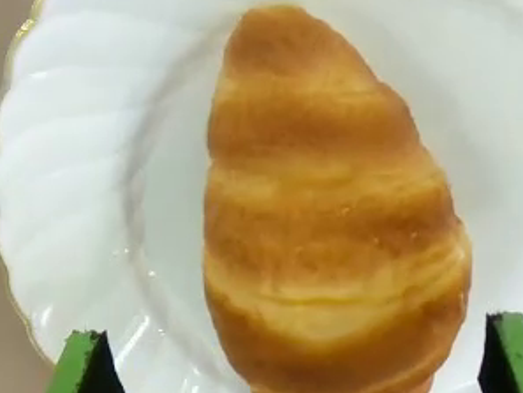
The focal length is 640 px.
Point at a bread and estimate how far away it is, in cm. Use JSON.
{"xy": [331, 244], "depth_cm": 13.7}
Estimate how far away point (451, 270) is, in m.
0.15
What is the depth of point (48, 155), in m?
0.17
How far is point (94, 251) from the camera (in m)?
0.18
